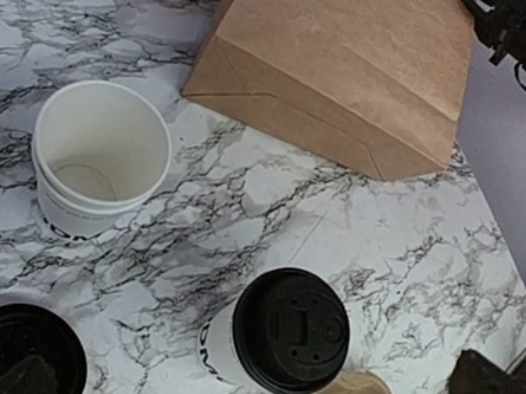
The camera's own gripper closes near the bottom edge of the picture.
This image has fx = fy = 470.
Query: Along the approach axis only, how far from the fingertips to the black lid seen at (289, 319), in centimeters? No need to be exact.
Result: 15 centimeters
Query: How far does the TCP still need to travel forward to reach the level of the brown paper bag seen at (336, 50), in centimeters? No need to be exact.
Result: 37 centimeters
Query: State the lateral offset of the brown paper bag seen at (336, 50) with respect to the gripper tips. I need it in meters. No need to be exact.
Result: right 0.08 meters
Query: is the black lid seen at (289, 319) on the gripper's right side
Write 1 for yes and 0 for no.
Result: 1
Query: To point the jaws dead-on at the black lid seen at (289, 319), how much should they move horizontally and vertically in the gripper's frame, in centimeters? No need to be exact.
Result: right 3 centimeters and down 14 centimeters
